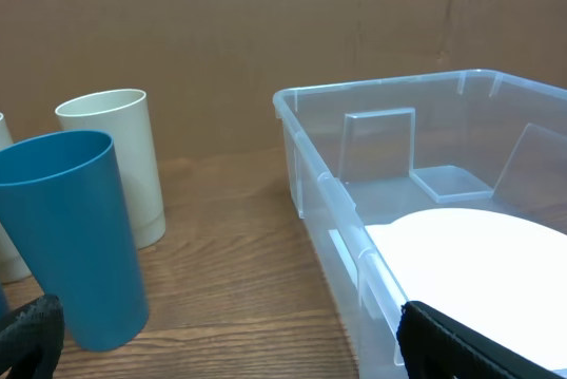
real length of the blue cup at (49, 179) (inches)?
7.0 in
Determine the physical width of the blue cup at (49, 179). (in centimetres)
7.6 cm
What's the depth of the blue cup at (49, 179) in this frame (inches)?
7.9 in
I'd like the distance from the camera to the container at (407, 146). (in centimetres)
45.4 cm
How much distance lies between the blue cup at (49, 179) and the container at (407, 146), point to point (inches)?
16.8 in
